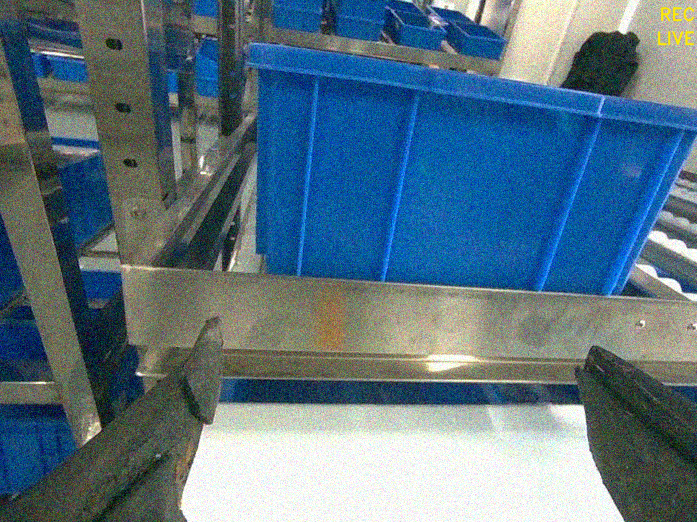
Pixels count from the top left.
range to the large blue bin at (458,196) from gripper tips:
0.249 m
